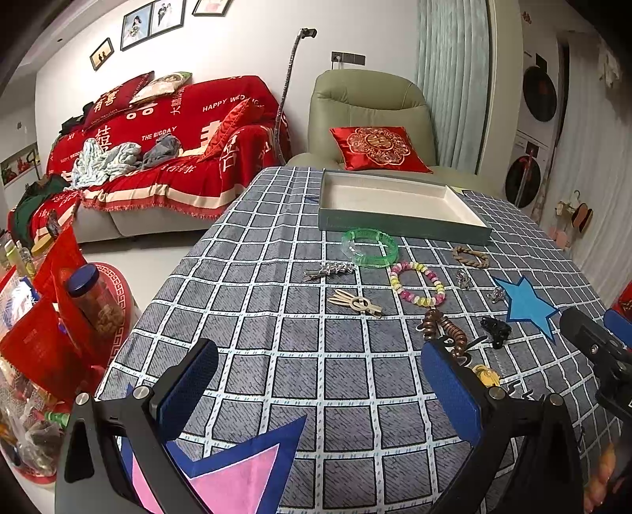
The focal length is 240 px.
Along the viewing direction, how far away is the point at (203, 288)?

Approximately 25.3 cm.

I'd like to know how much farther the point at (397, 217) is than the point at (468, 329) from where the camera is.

Something like 11.4 cm.

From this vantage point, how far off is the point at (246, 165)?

I'd say 94.1 cm.

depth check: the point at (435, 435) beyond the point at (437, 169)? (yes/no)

No.

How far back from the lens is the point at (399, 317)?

It's about 23.0 cm away.

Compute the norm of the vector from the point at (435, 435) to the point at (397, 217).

Estimated: 27.8 cm.

